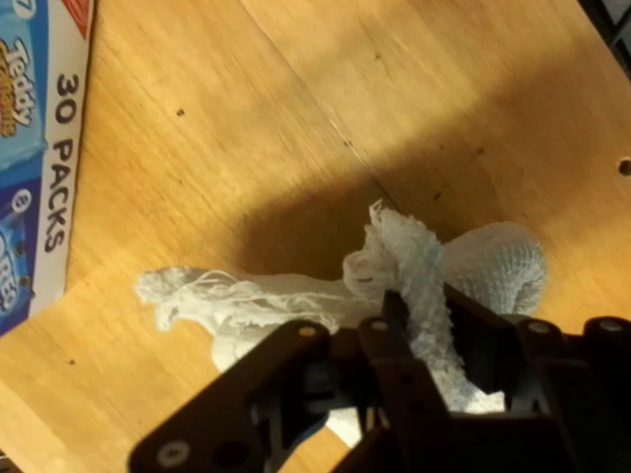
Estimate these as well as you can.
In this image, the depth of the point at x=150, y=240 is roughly 36 cm.
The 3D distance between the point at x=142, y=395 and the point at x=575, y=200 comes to 36 cm.
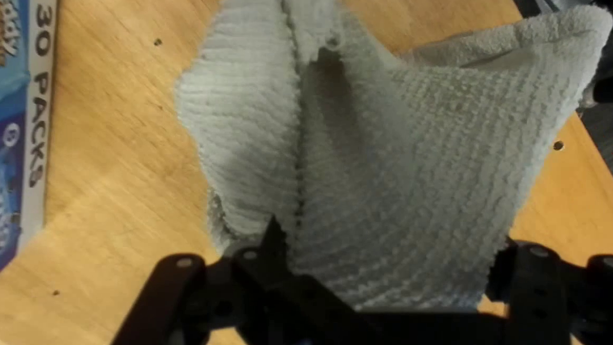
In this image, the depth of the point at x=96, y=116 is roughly 29 cm.
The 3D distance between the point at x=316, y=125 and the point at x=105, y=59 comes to 20 cm.
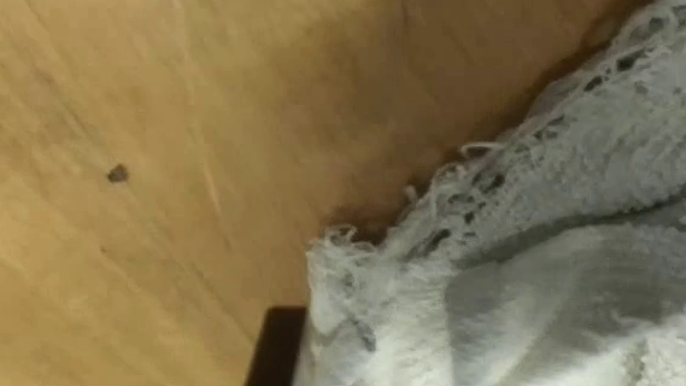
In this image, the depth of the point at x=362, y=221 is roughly 25 cm.
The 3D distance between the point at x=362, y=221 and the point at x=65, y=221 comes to 8 cm.
